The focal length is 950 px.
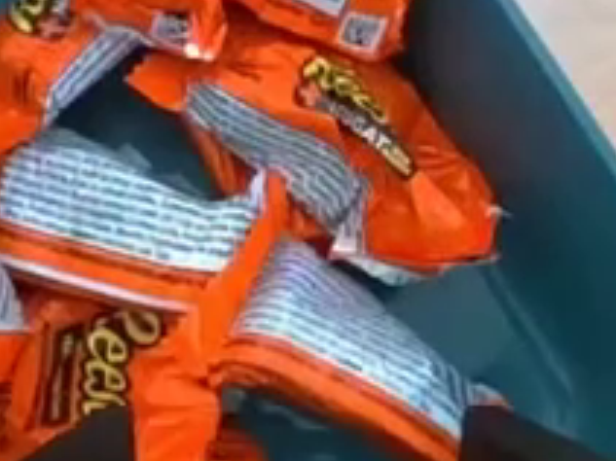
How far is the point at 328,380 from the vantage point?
184mm

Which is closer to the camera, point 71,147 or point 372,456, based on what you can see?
point 71,147

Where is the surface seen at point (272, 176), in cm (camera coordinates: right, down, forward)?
(-0.8, -1.1, 19.5)

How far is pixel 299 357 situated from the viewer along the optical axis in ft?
0.60

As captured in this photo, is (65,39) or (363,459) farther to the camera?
(363,459)

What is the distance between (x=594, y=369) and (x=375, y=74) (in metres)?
0.08

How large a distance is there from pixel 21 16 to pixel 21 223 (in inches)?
1.67

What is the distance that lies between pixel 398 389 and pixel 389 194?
38mm

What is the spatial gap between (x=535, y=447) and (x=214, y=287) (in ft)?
0.33

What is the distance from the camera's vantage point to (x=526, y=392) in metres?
0.22

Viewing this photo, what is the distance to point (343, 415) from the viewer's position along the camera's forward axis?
0.19m

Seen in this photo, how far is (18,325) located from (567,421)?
124 millimetres

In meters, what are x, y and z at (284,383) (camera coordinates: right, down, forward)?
(-0.005, 0.030, 0.184)

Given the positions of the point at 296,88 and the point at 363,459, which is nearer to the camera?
the point at 296,88

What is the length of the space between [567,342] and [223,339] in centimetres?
8.2

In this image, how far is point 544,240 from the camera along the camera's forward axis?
0.21 meters

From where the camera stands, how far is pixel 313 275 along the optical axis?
0.634 ft

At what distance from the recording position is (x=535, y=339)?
224 millimetres

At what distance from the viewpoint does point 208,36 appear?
0.615 feet

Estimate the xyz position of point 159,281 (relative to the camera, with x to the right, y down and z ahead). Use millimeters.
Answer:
(-30, 10, 185)

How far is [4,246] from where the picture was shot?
188 millimetres
